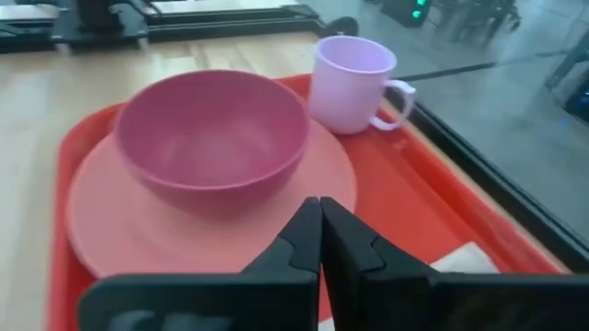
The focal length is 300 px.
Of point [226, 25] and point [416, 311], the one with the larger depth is point [226, 25].
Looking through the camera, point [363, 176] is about 31.9 cm away.
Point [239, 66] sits 45.9 cm from the camera.
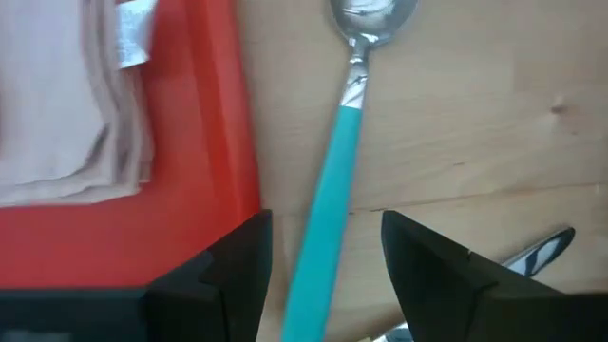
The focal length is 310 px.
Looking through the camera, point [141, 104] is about 12.8 cm away.
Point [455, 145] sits 14.1 cm from the camera.
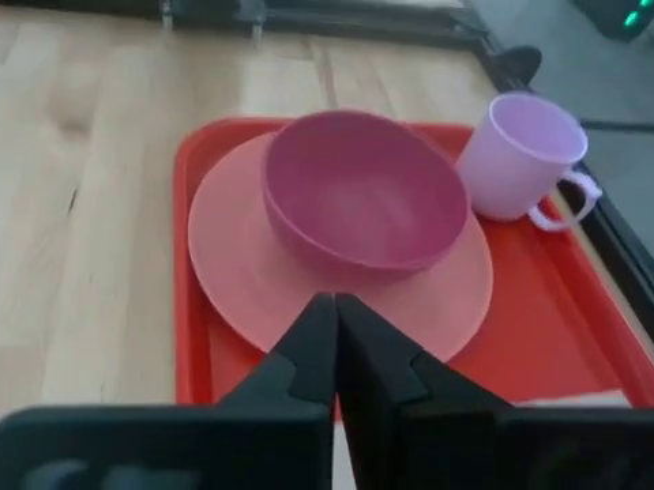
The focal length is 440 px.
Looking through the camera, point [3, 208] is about 32.1 cm away.
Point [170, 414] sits 3.4 cm from the camera.
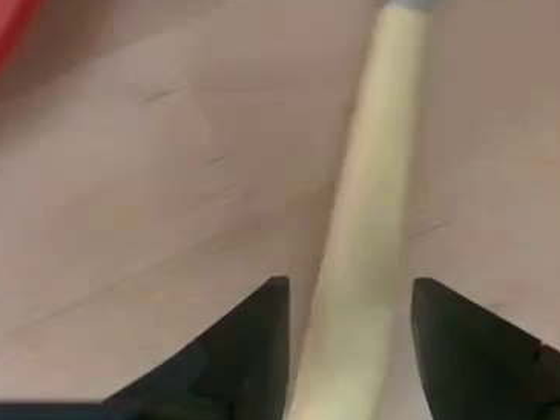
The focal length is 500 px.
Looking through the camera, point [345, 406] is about 11.7 cm away.
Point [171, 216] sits 12.0 cm from the camera.
